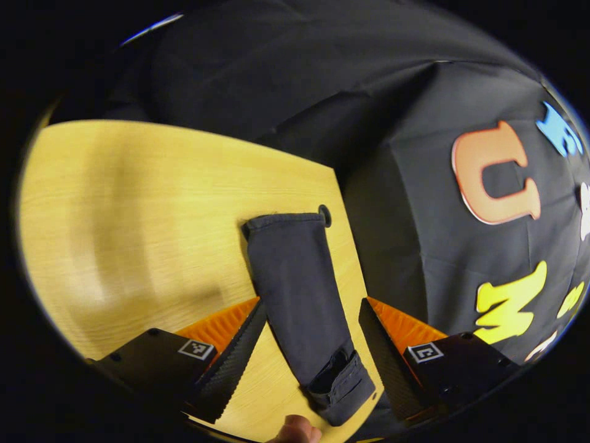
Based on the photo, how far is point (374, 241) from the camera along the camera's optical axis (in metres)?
0.519

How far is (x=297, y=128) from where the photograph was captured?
0.556m

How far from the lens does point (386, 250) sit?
0.498m

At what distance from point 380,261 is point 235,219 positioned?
434mm

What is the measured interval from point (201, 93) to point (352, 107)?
0.480m

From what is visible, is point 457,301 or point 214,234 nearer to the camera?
point 214,234

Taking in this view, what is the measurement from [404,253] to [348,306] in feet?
0.727

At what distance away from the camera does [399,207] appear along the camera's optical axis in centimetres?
46.0

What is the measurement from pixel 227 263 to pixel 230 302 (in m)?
0.054

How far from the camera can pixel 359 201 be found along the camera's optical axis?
53.8 centimetres

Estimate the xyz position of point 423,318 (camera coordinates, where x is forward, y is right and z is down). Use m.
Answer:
(0.445, 0.390, 0.346)

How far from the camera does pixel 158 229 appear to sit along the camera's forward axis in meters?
0.164

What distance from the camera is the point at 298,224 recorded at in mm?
338

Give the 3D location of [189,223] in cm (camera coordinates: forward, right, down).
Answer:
(19.7, -11.8, 0.2)

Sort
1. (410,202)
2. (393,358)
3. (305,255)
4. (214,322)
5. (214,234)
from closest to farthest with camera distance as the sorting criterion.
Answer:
(393,358) < (214,322) < (214,234) < (305,255) < (410,202)

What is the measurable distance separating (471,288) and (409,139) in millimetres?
506

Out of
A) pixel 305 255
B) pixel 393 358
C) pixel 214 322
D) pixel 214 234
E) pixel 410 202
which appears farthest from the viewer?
pixel 410 202

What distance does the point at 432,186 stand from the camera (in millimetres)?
398

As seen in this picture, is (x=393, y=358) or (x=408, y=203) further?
(x=408, y=203)

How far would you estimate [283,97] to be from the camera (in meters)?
0.464

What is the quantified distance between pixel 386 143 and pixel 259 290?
19.63 inches

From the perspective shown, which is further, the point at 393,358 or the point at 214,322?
the point at 214,322

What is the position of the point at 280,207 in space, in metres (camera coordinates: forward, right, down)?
(0.343, -0.026, -0.027)
